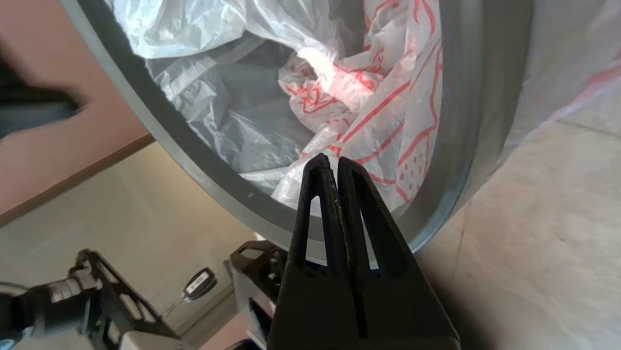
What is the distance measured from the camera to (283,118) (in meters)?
0.257

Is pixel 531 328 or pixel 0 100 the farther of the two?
pixel 531 328

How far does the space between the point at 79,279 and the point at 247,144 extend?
50.0 centimetres

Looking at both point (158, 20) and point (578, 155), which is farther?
point (578, 155)

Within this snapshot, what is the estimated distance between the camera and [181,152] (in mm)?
247

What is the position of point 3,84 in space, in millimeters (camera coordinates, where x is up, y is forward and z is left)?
(62, 239, 211)

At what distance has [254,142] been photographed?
24.9cm

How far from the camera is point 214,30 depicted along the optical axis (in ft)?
0.709

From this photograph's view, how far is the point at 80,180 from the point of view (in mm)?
723

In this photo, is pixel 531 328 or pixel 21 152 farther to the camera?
pixel 21 152

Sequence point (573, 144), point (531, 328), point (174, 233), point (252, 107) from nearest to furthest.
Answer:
point (252, 107) → point (573, 144) → point (531, 328) → point (174, 233)

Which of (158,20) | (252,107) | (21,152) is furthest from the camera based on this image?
(21,152)

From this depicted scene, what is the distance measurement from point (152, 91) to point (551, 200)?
1.307 feet

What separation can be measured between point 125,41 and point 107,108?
553 millimetres

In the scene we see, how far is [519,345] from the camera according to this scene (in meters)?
0.552

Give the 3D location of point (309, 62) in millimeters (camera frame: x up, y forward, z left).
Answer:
(79, 249, 1)

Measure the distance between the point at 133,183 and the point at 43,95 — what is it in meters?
0.829

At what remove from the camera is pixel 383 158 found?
0.165 meters

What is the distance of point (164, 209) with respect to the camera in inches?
43.28

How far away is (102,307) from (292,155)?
51.4 centimetres

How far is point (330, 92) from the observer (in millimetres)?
249

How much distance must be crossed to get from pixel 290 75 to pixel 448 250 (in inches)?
15.86

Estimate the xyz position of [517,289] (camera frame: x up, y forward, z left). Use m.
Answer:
(-0.159, 0.485, -0.287)
